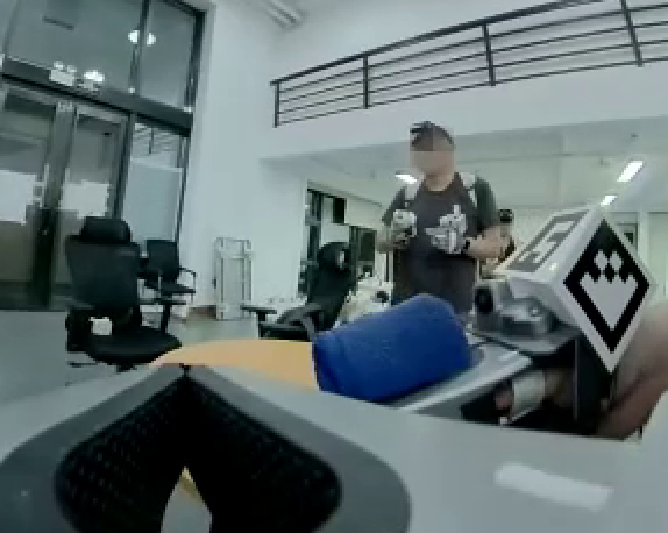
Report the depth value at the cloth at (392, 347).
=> Approx. 0.22 m.
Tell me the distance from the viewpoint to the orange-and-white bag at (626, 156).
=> I can't spot any orange-and-white bag.
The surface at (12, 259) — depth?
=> Approx. 2.49 m.
